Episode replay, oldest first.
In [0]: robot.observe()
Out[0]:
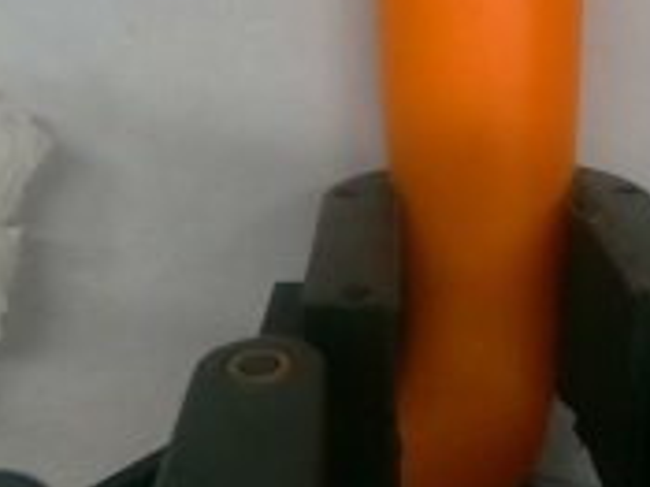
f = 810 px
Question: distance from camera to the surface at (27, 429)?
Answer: 114 millimetres

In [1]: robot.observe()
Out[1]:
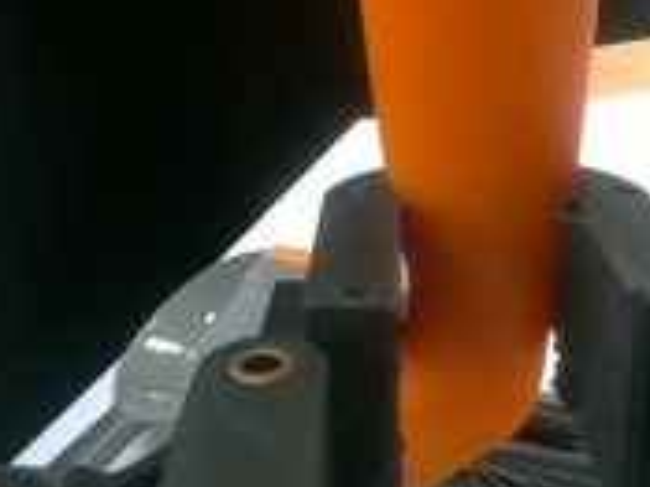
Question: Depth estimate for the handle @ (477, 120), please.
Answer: 87 millimetres

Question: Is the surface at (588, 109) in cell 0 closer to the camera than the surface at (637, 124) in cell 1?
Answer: yes

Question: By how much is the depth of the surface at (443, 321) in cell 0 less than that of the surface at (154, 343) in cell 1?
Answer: 426 millimetres

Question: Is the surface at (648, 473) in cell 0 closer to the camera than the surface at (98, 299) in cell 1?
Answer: yes

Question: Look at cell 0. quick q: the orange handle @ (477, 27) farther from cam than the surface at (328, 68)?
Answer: no

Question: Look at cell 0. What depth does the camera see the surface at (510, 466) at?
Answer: 90 millimetres

